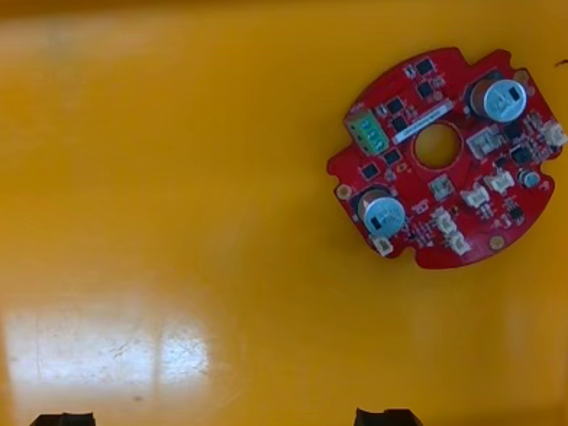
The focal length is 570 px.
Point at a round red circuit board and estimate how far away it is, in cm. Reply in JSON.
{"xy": [444, 160], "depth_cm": 23.9}
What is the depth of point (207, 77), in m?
0.23
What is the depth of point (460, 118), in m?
0.23
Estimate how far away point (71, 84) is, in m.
0.22
